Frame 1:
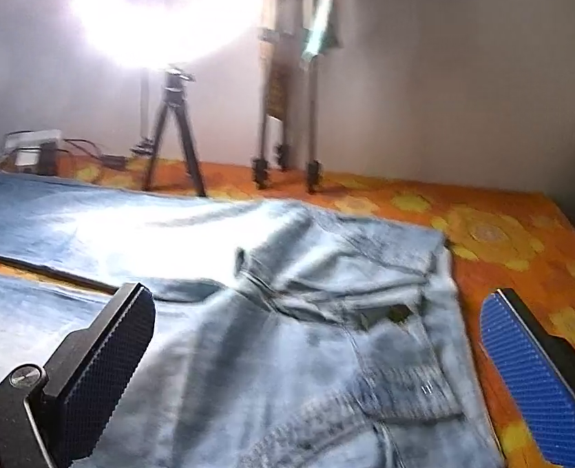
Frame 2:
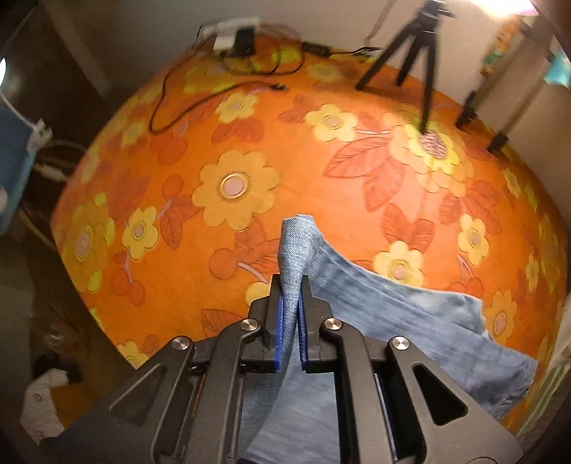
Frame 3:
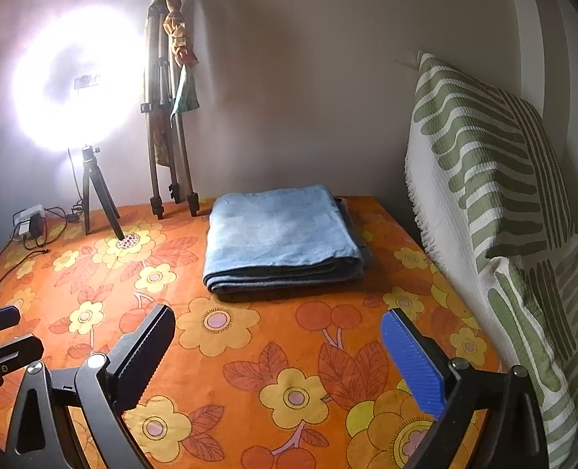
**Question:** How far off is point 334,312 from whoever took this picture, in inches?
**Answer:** 12.3

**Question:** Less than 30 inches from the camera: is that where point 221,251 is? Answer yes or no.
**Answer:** Yes.

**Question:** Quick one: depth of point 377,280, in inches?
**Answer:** 14.5

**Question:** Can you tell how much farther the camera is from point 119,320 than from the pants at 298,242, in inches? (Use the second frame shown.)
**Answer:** 2.9

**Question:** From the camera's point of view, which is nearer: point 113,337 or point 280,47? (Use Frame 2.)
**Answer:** point 113,337

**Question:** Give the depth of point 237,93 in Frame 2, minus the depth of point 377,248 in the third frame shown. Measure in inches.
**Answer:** -6.2

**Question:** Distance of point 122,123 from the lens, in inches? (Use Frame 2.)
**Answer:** 11.9

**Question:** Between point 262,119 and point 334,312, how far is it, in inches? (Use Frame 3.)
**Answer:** 16.8

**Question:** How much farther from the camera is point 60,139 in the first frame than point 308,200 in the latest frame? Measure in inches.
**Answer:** 11.3

